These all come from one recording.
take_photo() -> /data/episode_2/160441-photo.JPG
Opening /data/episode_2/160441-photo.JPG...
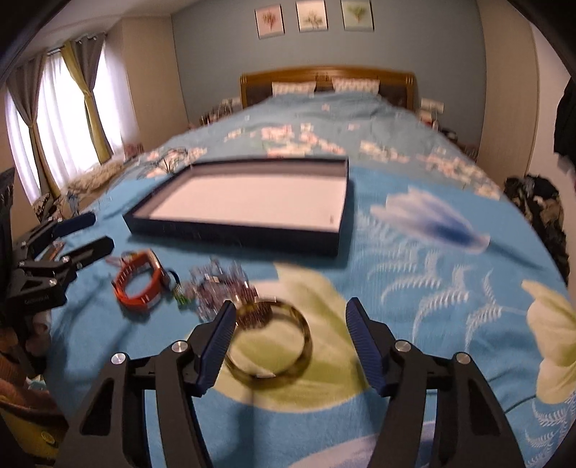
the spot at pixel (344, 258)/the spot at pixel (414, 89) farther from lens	the spot at pixel (414, 89)
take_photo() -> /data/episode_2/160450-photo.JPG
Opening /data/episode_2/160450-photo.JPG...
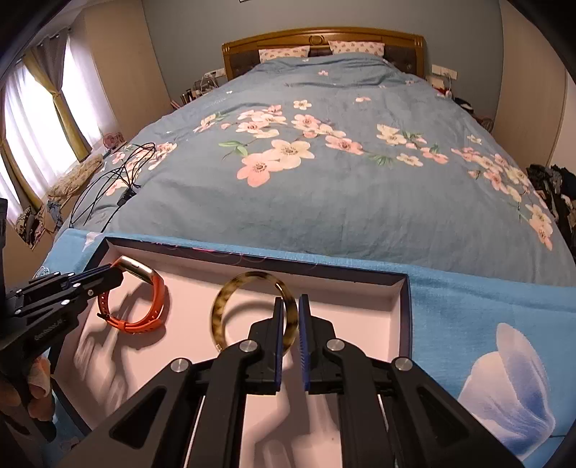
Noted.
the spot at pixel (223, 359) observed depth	6.6cm
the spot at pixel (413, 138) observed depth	48.3cm
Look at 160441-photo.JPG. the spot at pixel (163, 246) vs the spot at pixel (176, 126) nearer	the spot at pixel (163, 246)
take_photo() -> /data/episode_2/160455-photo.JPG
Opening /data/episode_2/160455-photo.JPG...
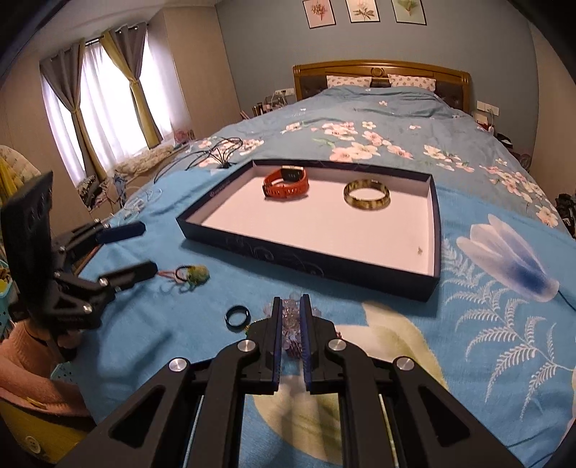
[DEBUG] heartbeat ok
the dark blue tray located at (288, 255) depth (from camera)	19.6cm
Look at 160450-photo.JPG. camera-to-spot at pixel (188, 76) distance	171.5cm
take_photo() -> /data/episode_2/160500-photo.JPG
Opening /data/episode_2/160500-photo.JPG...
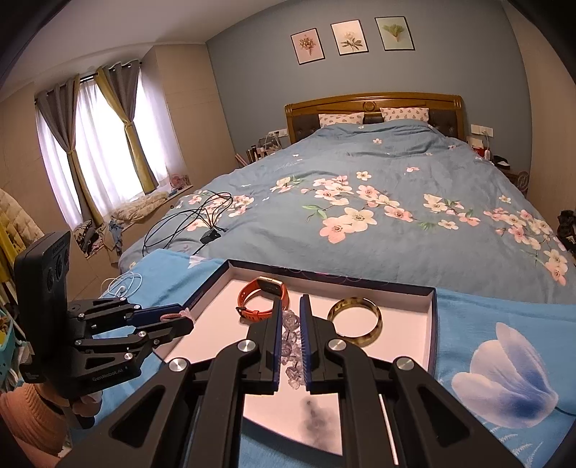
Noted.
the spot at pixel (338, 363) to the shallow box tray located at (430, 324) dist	18.1cm
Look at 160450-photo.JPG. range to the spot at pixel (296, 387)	11.6cm
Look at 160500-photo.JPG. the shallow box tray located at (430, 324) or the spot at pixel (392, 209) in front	the shallow box tray located at (430, 324)
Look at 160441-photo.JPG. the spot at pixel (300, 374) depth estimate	12.2cm
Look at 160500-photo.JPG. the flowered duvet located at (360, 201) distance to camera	60.1cm
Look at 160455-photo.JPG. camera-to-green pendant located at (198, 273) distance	21.4cm
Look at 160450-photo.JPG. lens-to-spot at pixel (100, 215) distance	48.2cm
